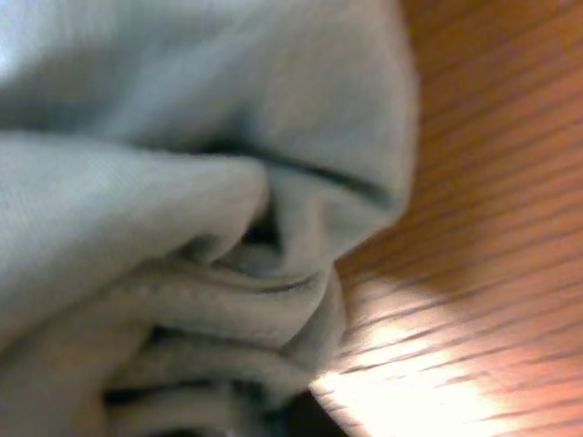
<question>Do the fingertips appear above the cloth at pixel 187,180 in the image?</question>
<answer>no</answer>
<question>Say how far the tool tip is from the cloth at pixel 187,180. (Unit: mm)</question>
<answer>52</answer>
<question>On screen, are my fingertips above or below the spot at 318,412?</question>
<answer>above</answer>
